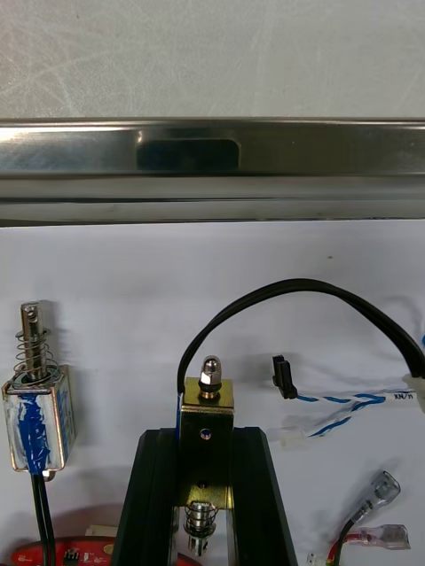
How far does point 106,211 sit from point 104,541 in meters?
0.107

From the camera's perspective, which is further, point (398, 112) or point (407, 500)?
point (407, 500)

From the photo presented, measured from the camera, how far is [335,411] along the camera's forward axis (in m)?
0.126

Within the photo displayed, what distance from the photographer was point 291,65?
9.5 centimetres

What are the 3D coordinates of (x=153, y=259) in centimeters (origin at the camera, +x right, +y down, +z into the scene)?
(-1.8, -0.7, 10.5)

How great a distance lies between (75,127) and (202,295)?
0.060 meters

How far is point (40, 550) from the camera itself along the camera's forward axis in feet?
0.380

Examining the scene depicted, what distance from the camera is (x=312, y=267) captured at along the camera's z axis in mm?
110

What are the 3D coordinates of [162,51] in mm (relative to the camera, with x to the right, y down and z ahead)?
(-13, -63, 92)

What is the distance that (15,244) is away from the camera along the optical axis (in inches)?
3.93

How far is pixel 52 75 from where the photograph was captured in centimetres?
9.1

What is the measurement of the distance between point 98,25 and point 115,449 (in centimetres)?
13.2

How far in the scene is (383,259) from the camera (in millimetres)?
111

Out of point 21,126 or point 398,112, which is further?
point 398,112

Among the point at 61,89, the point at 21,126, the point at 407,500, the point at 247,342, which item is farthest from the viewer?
the point at 407,500

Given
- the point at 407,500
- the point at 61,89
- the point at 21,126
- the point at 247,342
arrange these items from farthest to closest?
the point at 407,500
the point at 247,342
the point at 61,89
the point at 21,126

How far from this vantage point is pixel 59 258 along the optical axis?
0.336 ft

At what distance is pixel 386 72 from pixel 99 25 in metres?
0.080

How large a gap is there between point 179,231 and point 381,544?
0.140 m

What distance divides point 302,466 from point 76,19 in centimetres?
16.0

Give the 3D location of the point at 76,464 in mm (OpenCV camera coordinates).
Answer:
(-48, 65, 123)

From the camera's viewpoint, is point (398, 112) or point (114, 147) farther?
point (398, 112)

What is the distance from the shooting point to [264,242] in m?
0.107
